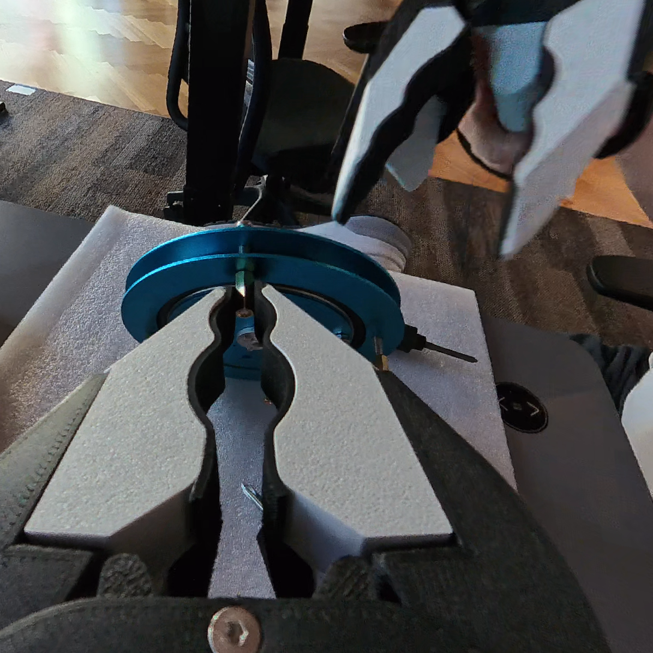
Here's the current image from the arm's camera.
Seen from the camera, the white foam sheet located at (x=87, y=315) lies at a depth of two hundred forty-one millimetres.
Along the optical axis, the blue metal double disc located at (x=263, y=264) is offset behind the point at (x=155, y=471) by seventy-three millimetres.
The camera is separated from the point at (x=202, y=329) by one hundred six millimetres.
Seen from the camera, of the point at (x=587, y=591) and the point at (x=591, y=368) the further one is the point at (x=591, y=368).
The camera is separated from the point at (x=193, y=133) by six hundred thirty-three millimetres.
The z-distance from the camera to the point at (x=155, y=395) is eighty-four millimetres.
